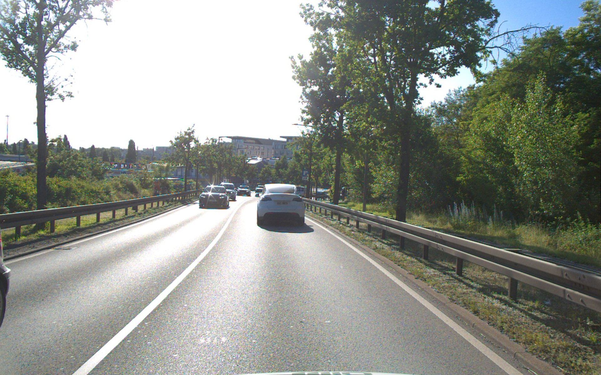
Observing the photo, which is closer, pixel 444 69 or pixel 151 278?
pixel 151 278

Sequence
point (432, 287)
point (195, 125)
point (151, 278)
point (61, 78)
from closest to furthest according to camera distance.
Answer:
point (432, 287) < point (151, 278) < point (61, 78) < point (195, 125)

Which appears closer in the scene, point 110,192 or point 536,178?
point 536,178

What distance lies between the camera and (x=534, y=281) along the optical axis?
563cm

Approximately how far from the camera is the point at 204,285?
7880mm

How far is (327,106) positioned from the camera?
86.4 ft

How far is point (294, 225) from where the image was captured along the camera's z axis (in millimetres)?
20278

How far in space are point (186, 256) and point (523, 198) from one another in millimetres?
14940

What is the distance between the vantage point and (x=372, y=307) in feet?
21.3

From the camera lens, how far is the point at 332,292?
24.0 feet

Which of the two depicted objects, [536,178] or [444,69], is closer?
[444,69]

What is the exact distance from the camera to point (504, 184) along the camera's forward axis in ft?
79.3

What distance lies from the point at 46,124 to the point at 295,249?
8.16 meters

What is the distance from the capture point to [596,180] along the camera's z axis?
874 inches

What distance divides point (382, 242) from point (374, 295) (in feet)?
20.1

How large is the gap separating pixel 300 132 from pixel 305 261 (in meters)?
29.2

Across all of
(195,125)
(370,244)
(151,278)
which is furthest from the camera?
(195,125)

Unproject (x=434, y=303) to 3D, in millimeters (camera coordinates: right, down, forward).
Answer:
(1724, 1523, 6753)

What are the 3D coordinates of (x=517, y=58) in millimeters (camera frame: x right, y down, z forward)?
(6009, -3415, 14313)

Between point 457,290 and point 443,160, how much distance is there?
24.3m

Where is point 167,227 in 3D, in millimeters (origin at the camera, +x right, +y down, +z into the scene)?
(-4933, 1476, 18097)

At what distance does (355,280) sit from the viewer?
839 centimetres

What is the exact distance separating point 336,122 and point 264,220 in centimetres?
1087
